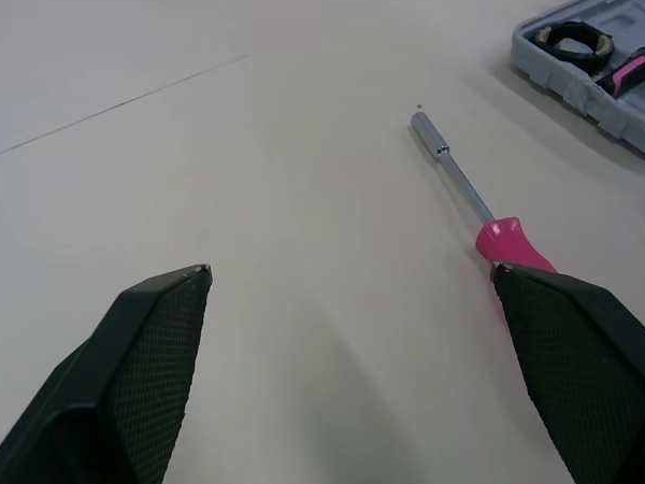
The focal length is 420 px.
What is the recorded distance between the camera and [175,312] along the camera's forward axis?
7.8cm

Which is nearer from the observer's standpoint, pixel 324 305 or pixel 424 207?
pixel 324 305

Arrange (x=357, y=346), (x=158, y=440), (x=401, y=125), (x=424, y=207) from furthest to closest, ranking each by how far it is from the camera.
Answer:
(x=401, y=125) > (x=424, y=207) > (x=357, y=346) > (x=158, y=440)

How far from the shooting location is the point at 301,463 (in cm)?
15.0

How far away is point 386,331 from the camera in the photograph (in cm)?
17.6

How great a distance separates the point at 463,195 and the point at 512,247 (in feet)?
0.145

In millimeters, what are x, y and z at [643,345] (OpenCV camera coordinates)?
(47, 15, 61)

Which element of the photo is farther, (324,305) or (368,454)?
(324,305)

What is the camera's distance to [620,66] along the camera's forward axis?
0.230 meters

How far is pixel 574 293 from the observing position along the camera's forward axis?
0.237 feet

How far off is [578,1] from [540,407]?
11.36 inches

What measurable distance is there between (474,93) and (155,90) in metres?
0.215

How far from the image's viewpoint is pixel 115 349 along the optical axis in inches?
2.38

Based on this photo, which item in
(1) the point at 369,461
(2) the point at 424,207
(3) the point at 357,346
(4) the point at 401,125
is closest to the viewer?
(1) the point at 369,461

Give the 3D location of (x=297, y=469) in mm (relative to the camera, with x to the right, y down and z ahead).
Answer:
(-9, 81, 149)

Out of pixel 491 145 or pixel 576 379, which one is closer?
pixel 576 379

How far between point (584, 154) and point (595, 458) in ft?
0.652

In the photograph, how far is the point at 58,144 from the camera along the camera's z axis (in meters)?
0.273

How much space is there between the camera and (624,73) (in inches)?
8.89

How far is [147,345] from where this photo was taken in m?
0.066

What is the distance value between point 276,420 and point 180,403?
86mm

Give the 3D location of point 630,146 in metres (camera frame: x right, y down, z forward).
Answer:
(0.162, -0.050, 0.221)
